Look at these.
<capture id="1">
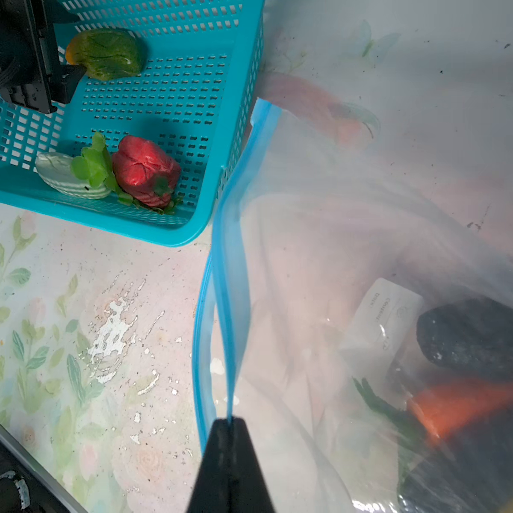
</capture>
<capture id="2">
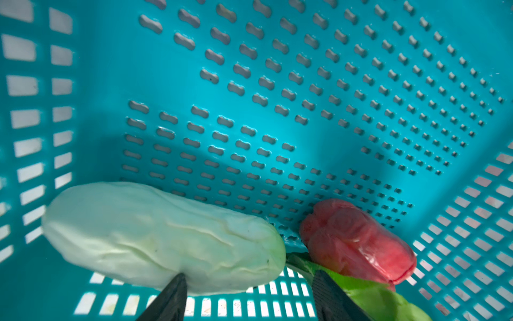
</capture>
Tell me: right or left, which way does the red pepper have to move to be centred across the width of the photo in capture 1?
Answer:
right
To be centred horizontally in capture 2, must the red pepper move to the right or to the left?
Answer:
left
